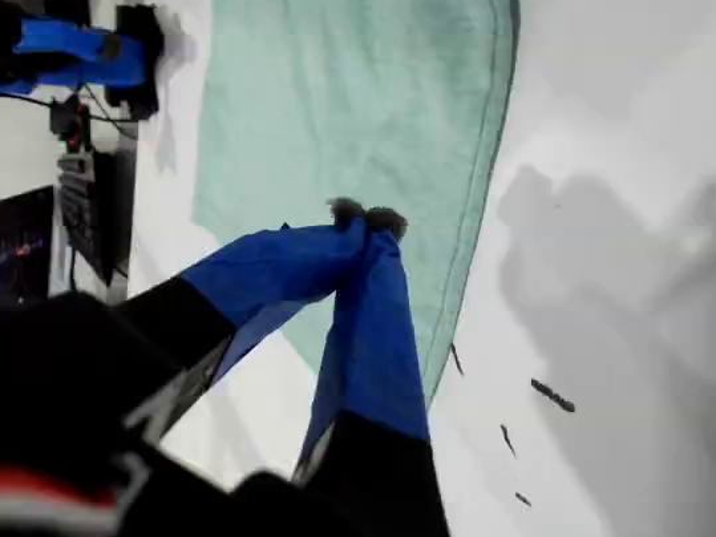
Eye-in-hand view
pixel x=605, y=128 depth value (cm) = 18
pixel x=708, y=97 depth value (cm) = 15
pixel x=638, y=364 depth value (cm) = 17
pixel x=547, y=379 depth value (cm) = 19
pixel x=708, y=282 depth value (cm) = 15
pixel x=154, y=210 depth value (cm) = 53
